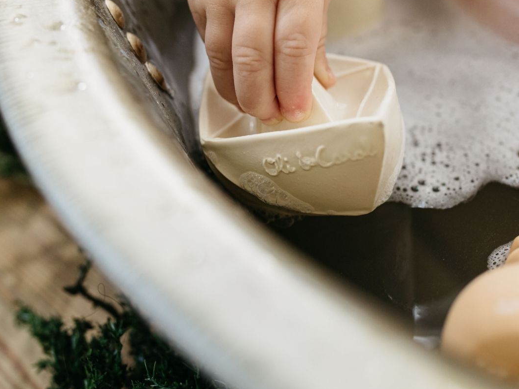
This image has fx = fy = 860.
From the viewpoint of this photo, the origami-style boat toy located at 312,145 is 34.6 cm away.
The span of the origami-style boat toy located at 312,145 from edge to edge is 8.3 cm.
